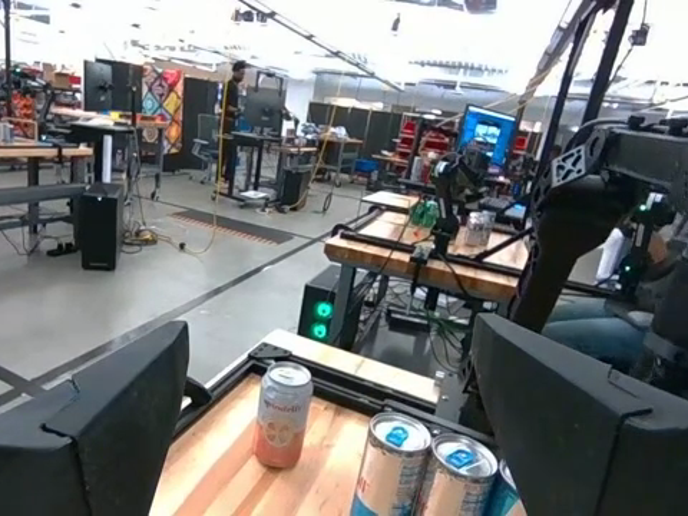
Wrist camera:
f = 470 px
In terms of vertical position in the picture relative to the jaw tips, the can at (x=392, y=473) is further down.
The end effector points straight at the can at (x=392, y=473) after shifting 0.086 meters right and 0.247 meters down.
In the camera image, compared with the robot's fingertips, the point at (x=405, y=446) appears lower.
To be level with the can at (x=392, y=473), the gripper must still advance 0.211 meters.
